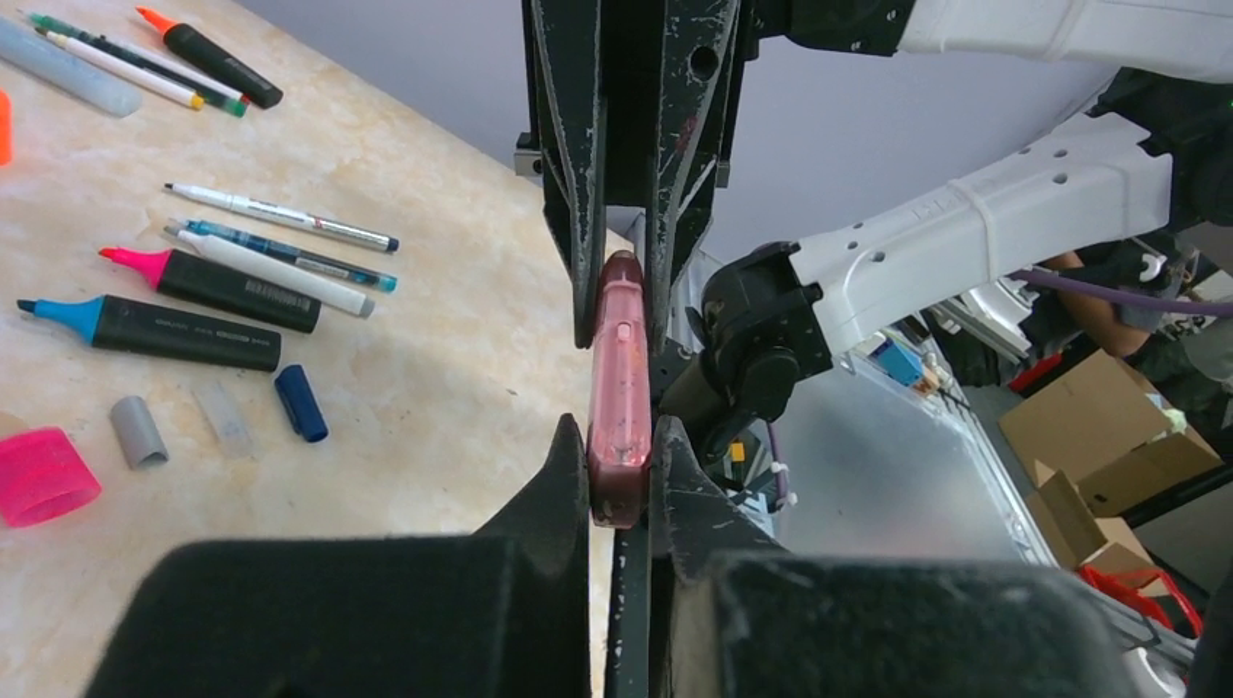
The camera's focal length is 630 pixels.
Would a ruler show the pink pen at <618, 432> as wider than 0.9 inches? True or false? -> false
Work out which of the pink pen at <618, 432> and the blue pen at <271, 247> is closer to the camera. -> It's the pink pen.
